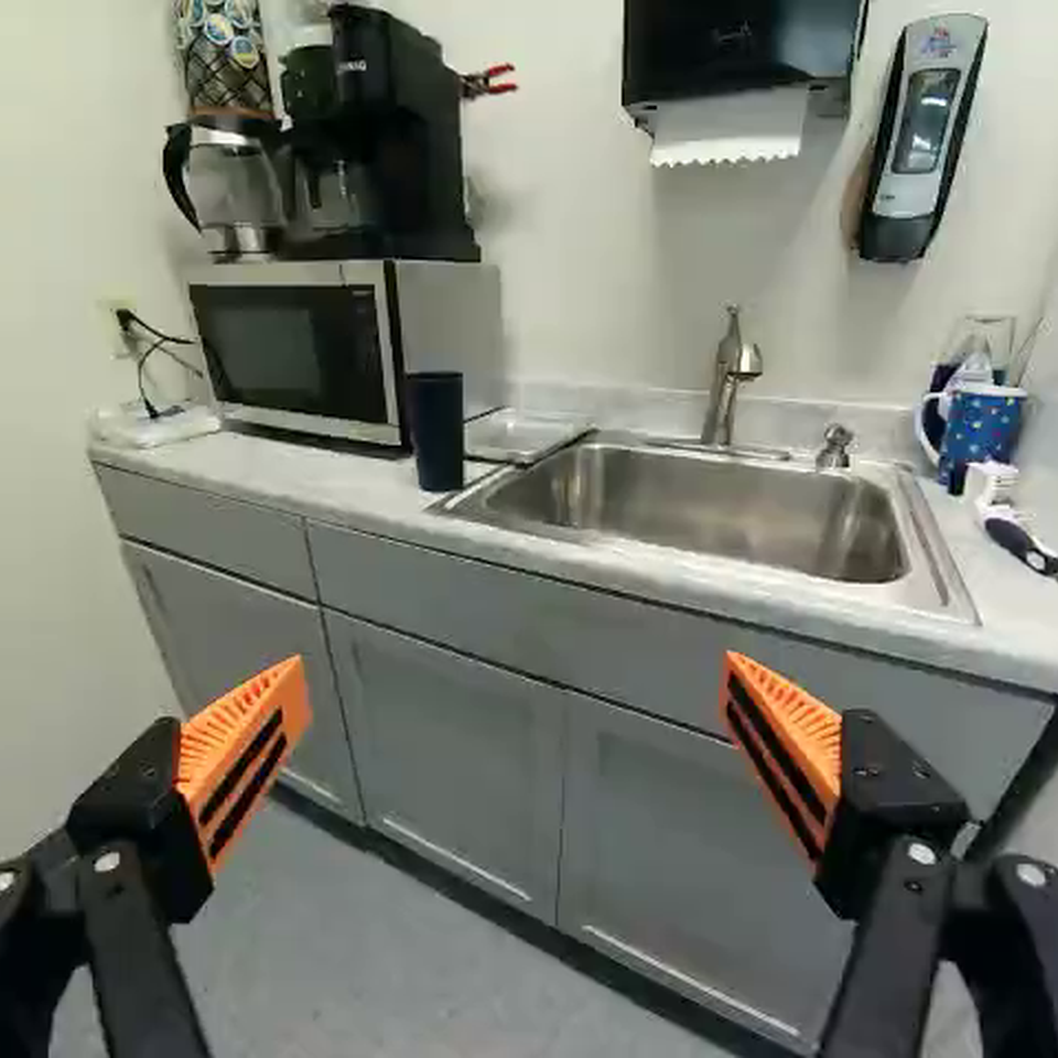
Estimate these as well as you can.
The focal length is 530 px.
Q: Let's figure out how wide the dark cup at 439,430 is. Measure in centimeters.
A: ~7.6 centimeters
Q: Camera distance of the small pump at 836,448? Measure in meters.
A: ~0.826 meters
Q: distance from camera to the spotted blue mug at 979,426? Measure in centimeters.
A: ~69.5 centimeters
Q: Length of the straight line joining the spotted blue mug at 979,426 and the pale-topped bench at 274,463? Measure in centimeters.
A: ~104.1 centimeters
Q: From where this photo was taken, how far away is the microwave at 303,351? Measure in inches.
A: ~34.3 inches
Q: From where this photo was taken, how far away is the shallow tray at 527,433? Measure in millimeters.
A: ~1016 millimeters
